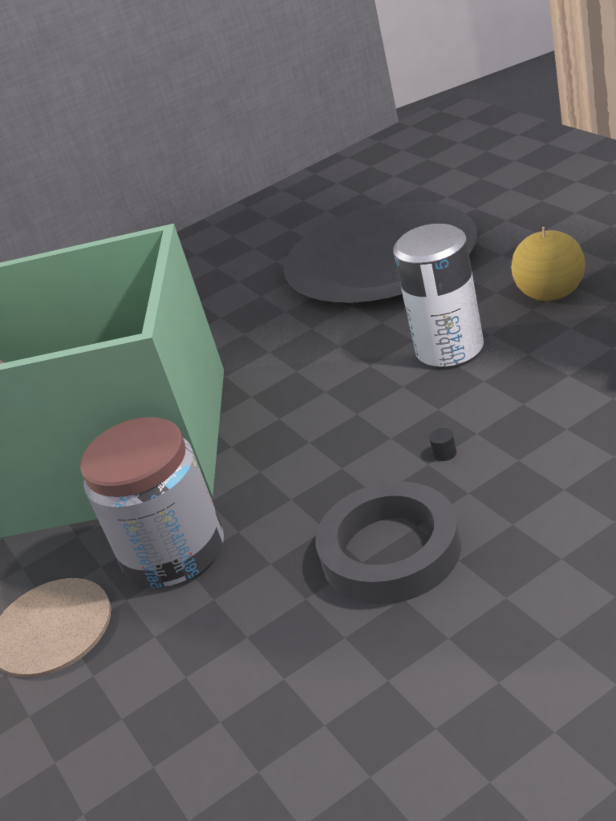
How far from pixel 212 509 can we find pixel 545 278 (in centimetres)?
39.9

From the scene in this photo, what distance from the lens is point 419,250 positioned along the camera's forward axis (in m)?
0.97

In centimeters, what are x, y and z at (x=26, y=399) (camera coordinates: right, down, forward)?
(-23.0, -0.9, 89.6)

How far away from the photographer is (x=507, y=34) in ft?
13.37

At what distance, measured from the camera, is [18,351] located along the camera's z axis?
109.5cm

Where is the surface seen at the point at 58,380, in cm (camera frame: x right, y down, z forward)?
(-20.2, -2.4, 88.6)

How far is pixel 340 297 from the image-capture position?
1157 mm

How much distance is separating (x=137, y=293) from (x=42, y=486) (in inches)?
8.59

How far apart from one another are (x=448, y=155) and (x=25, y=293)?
0.61 metres

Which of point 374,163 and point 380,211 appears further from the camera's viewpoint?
point 374,163

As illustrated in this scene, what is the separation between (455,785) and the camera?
2.219 feet

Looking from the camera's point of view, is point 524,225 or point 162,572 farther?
point 524,225

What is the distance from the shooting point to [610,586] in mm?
774

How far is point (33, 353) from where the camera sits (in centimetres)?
109.7

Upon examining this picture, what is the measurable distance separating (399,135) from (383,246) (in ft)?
1.03

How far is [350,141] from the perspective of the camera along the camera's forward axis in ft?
5.63

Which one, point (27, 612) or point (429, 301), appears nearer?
point (27, 612)
